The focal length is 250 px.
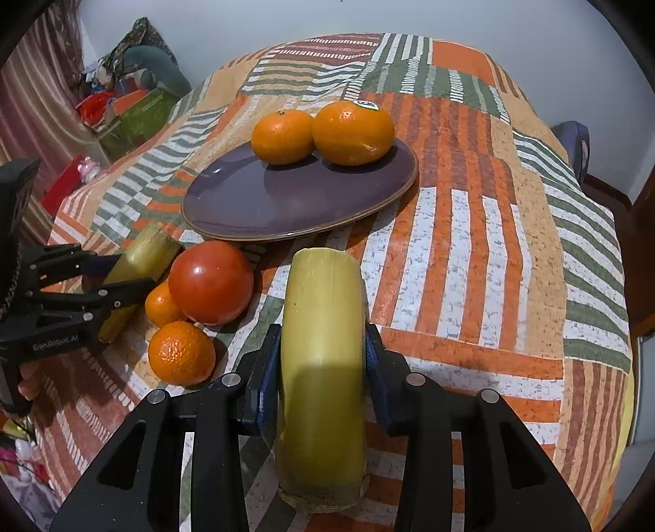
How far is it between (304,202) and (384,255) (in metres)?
0.073

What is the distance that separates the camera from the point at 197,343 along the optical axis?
11.3 cm

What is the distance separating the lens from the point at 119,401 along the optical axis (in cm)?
11.5

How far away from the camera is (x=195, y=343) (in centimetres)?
11.2

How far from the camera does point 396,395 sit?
0.071 meters

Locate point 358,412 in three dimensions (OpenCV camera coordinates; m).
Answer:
(0.015, 0.053, 0.084)

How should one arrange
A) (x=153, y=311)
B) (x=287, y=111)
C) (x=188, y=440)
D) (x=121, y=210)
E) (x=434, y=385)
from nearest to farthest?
(x=434, y=385), (x=188, y=440), (x=153, y=311), (x=287, y=111), (x=121, y=210)

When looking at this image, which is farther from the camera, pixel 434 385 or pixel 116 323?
pixel 116 323

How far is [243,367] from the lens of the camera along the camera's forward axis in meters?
0.086

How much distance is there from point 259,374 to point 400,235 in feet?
0.355

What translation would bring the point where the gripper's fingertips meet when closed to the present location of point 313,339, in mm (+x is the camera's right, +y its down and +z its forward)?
(-4, -11, -35)

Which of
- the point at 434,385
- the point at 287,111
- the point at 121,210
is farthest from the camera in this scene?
the point at 121,210

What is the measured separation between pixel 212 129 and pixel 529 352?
439 millimetres

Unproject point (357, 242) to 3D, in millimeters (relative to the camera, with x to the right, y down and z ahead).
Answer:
(22, -16, 146)

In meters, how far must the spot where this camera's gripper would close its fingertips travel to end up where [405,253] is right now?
0.066

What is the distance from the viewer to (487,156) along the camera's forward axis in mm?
168

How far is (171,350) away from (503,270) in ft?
0.602

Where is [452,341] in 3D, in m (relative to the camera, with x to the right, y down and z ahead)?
(0.065, 0.034, 0.109)

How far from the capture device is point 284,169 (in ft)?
0.706

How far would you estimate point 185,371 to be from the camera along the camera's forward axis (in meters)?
0.106

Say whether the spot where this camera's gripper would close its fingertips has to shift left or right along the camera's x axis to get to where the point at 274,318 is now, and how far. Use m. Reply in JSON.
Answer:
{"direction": "left", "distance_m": 0.025}

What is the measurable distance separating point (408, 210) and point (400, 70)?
287 millimetres

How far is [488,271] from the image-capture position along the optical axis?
0.119 metres

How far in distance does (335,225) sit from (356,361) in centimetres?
6.9

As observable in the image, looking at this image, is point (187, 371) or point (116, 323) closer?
point (187, 371)

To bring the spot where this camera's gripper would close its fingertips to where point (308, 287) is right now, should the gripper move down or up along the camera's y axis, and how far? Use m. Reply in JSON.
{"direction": "up", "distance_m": 0.030}

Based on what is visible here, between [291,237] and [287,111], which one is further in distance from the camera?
[287,111]
